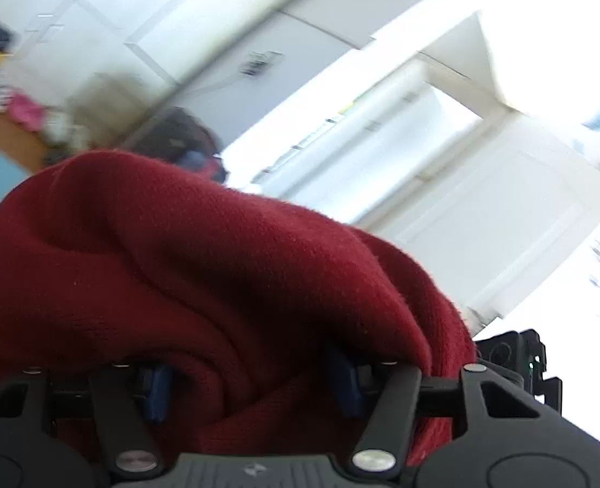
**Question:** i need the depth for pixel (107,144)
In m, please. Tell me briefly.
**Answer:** About 1.82 m.

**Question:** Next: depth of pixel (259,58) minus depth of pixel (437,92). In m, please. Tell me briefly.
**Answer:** My estimate is -1.10 m.

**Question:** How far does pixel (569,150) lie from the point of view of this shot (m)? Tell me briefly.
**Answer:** The depth is 1.80 m.

